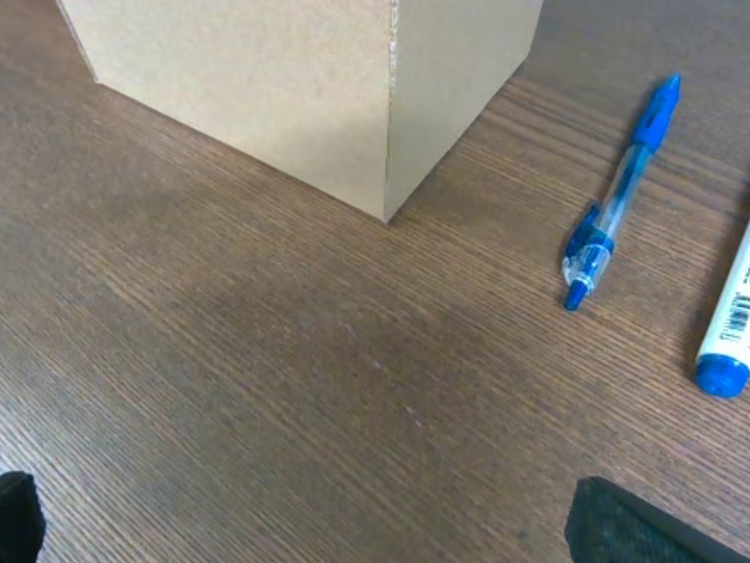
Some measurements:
Is the target, the blue marker at (730, 350), left or right of where the fingers are? Answer: Right.
In the left-right direction, how far is the pen at (590, 246) from the fingers? Answer: 10.9 cm to the right.
How far back from the lens is the pen at (590, 246)? Answer: Around 21.3 cm.
How far is the blue marker at (730, 350) from where the picture was taken? Answer: Around 17.8 cm.
